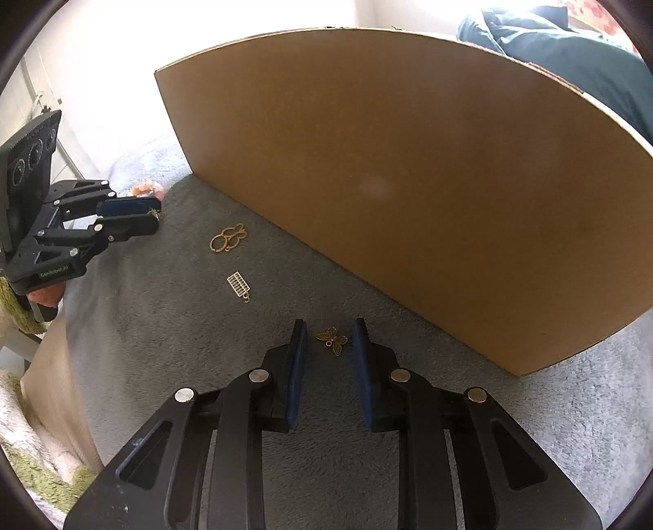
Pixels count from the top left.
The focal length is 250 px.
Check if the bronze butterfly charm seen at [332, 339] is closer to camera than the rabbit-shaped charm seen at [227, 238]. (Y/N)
Y.
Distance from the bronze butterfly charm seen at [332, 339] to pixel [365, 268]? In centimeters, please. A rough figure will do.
Approx. 4 cm.
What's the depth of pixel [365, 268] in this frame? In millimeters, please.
Approx. 114 mm.
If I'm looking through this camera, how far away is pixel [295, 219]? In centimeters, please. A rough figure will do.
Approx. 13 cm.
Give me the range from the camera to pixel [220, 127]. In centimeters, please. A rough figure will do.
Approx. 10 cm.
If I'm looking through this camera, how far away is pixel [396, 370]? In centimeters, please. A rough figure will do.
Approx. 8 cm.
